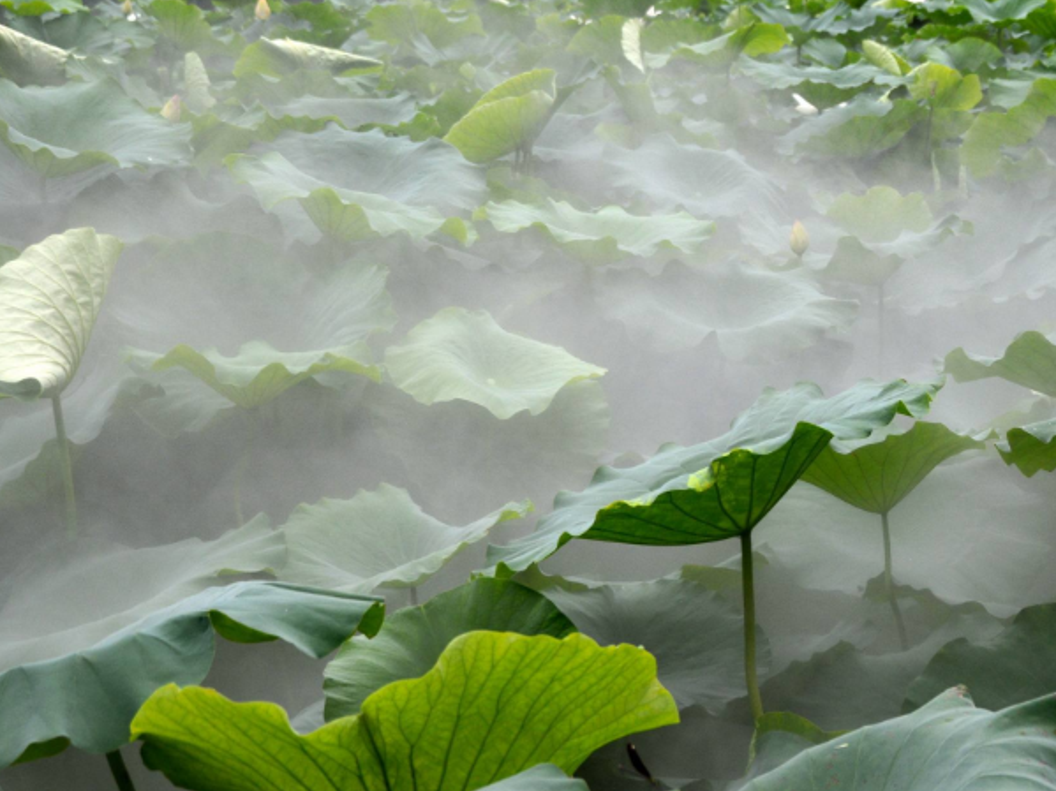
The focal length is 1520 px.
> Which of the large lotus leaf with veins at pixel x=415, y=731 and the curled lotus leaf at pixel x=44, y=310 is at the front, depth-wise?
large lotus leaf with veins
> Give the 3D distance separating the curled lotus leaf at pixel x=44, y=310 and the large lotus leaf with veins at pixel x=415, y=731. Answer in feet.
2.9
